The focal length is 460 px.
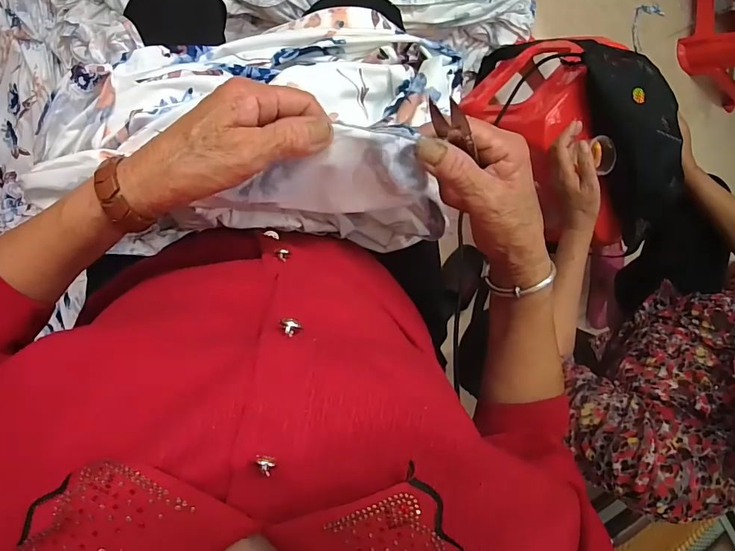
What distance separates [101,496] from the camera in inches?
4.75

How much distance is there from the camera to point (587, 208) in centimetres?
52.3

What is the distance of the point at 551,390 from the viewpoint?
1.127ft

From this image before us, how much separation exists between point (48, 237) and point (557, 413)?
38.7cm

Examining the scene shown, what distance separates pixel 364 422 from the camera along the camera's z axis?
0.614 feet

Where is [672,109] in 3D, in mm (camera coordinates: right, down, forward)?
(445, -210, 510)

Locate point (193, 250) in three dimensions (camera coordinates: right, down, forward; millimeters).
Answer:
(-137, -18, 342)

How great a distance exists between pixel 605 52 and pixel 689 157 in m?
0.244

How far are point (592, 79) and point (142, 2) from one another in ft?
1.787

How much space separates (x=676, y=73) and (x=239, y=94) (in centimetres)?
118.9

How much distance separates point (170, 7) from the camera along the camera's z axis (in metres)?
0.349

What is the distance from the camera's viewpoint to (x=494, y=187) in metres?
0.262

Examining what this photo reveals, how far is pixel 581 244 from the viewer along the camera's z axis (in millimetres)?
544

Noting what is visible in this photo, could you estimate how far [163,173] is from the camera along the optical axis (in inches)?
8.09

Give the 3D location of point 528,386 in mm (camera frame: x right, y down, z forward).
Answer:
(128, 87, 336)

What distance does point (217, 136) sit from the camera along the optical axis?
0.685ft

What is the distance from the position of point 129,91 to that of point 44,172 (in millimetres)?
91

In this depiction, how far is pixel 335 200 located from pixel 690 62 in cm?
120.0
